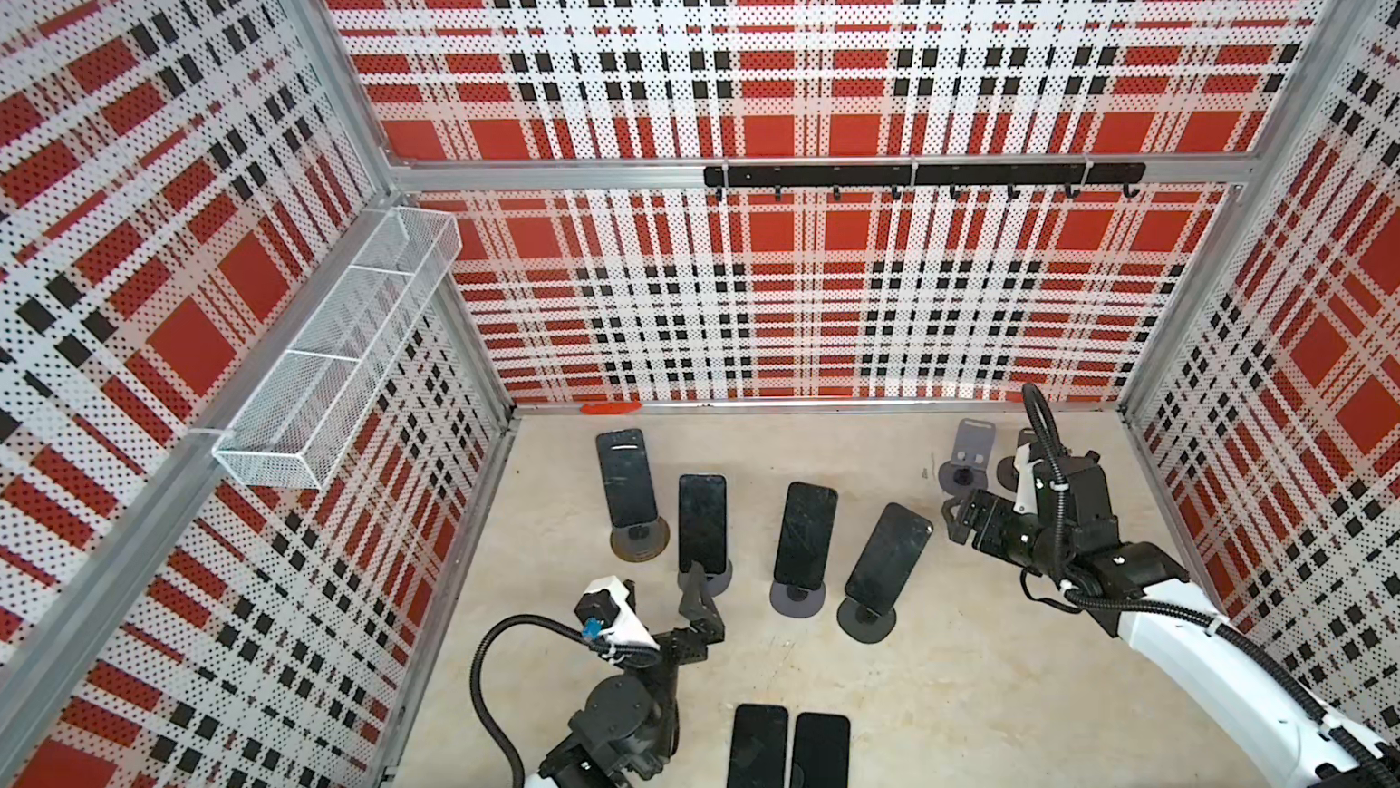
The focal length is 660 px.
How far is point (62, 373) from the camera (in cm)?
52.1
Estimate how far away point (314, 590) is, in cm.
79.1
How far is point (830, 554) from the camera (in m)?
0.92
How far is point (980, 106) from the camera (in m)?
0.86
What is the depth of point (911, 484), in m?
1.13
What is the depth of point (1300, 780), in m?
0.43
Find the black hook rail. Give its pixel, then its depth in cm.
(776, 177), 89.6 cm
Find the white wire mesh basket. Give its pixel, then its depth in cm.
(286, 425), 69.5 cm
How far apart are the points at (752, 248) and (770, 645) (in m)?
0.60
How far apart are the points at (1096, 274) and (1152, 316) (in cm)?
14.1
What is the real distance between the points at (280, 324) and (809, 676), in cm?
75.8
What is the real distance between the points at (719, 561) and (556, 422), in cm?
49.1
